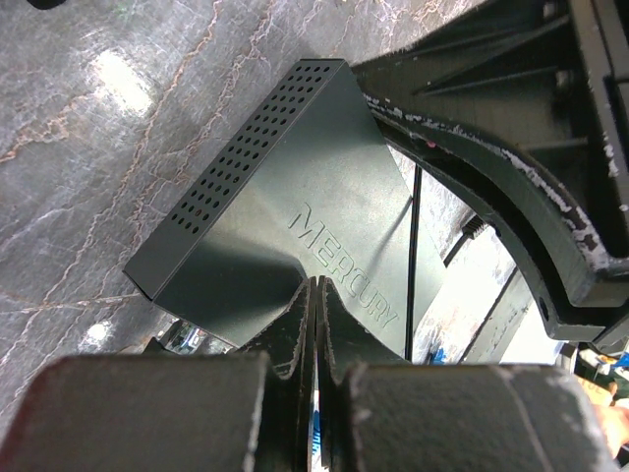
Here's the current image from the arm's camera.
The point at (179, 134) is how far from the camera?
12 cm
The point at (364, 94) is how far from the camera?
15 cm
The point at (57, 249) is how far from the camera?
11 cm
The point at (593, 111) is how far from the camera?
10 cm
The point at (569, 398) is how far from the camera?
3 cm
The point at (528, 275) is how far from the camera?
13 cm
